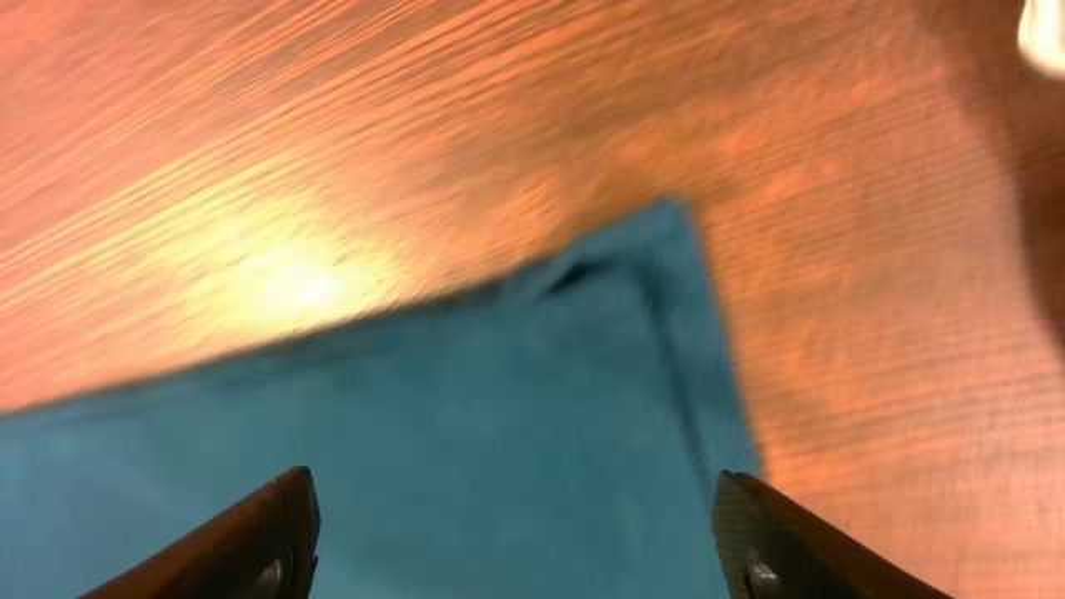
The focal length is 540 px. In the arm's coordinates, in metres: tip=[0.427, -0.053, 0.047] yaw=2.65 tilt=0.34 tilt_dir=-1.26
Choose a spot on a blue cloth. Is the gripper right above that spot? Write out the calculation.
Blue cloth: pixel (508, 418)
Going straight down, the gripper lands at: (580, 382)
Gap right in the picture: about -0.022 m
Gap up in the picture: about -0.013 m
Picture right, in the arm's axes = (cos(yaw), sin(yaw)) = (cos(2.65), sin(2.65)) = (-0.882, 0.472)
Picture up, in the arm's axes = (-sin(yaw), cos(yaw)) = (-0.472, -0.882)
Move = gap right * picture right + gap up * picture up = -0.022 * (-0.882, 0.472) + (-0.013) * (-0.472, -0.882) = (0.026, 0.001) m
Goal = tip + move = (0.427, -0.053) + (0.026, 0.001) = (0.453, -0.052) m
Length of the move = sqrt(0.026^2 + 0.001^2) = 0.026 m
Lined up (within 0.02 m)? 0.026 >= 0.02, so no
